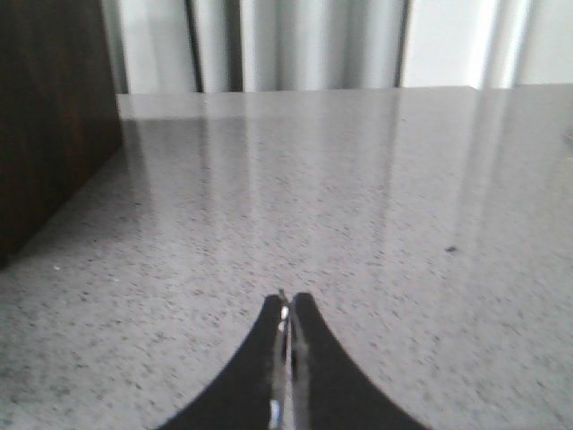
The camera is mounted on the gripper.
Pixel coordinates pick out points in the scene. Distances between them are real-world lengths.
how far apart pixel 270,192 and pixel 64,374 About 21.6 cm.
Estimate depth: pixel 451,190. About 37.7 cm.
Estimate, in the real 3D scene, the distance from pixel 436,218 to pixel 451,190. About 5.7 cm.
Please give distance of pixel 223,81 from pixel 53,348. About 57.1 cm.
What is the depth value of pixel 270,192? About 38.0 cm.
Say the depth of pixel 64,374. About 20.4 cm.
63 cm: is pixel 436,218 farther than that from the camera? No.
